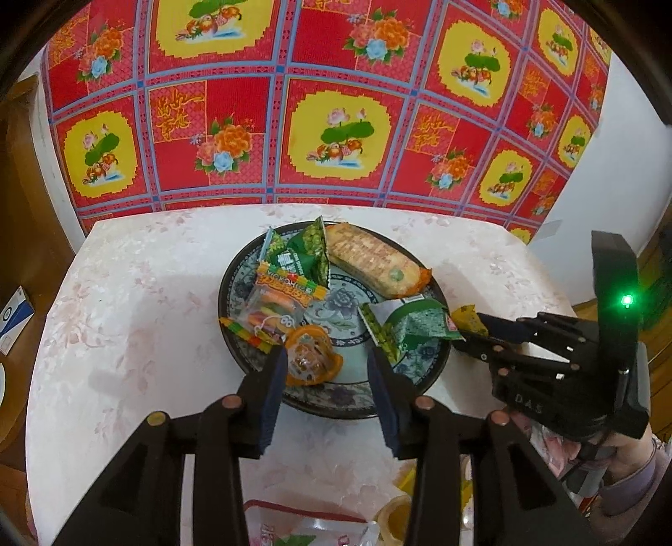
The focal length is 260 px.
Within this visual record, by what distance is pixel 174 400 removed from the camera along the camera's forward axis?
131 millimetres

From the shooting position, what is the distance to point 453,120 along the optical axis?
0.801 ft

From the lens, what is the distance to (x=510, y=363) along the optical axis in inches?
5.13

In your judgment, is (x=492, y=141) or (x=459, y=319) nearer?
(x=459, y=319)

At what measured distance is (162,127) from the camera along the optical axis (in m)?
0.194

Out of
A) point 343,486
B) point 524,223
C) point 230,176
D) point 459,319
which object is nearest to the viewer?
point 343,486

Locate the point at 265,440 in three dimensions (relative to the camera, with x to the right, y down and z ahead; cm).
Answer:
(-1.9, 4.9, 7.0)

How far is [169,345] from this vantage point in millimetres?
154

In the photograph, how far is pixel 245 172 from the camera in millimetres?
266

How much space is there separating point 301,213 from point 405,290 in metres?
0.150

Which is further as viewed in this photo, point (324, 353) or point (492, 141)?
point (492, 141)

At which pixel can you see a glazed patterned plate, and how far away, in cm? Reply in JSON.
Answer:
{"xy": [433, 361], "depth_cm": 16.5}

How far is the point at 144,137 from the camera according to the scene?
19.4 cm

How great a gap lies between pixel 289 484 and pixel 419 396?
0.098 metres

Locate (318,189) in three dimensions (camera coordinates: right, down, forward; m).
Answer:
(-0.008, -0.120, 0.303)

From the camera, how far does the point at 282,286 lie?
6.51 inches

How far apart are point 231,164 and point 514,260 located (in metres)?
0.389

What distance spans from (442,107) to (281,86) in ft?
0.616
